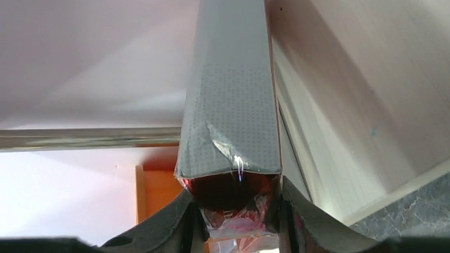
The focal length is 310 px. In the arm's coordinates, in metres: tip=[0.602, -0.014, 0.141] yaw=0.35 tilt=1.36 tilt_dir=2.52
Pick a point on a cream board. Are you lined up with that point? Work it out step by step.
Cream board: pixel (386, 34)
Spot straight below the gripper: (342, 177)
Gap right in the image ≈ 0.039 m
Gap up in the image ≈ 0.067 m
Image right, in the arm's axes = (cos(yaw), sin(yaw)) = (cos(0.35), sin(0.35)) = (0.939, 0.343)
Image up, in the arm's axes = (-sin(yaw), cos(yaw)) = (-0.343, 0.939)
Move = gap right × image right + gap up × image up = 0.039 × (0.939, 0.343) + 0.067 × (-0.343, 0.939) = (0.014, 0.076) m
New position = tip + move = (0.602, -0.014) + (0.014, 0.076) = (0.616, 0.062) m
Distance to move = √(0.014² + 0.076²) = 0.077 m
Lined up (within 0.02 m)? 0.077 ≥ 0.02, so no
